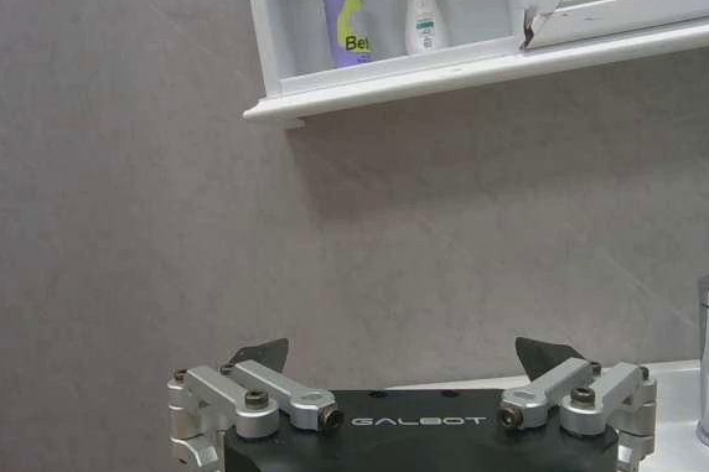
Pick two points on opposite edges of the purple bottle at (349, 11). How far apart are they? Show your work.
True span ~ 4.1 cm
Edge pixels: (327, 15), (363, 9)
Span in pixels = sqrt((363 - 327)**2 + (15 - 9)**2) = 36 px
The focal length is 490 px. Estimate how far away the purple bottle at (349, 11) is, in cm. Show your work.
Distance = focal length * true span / span in pixels = 490 * 4.1 / 36 = 55.8 cm
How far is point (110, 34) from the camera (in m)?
0.653
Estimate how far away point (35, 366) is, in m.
0.742
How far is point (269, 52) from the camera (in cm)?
52.2
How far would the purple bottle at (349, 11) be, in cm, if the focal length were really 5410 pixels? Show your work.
Distance = focal length * true span / span in pixels = 5410 * 4.1 / 36 = 616.1 cm
